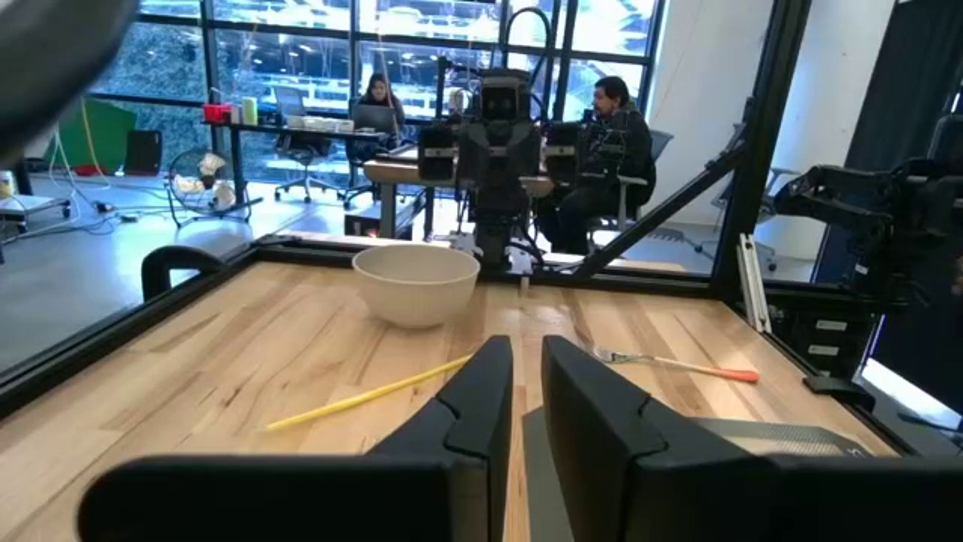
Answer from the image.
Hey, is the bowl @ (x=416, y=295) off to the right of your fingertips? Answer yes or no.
No.
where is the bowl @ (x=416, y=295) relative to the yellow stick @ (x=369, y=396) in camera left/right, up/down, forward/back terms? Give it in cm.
3 centimeters right, 9 centimeters up, 10 centimeters forward.
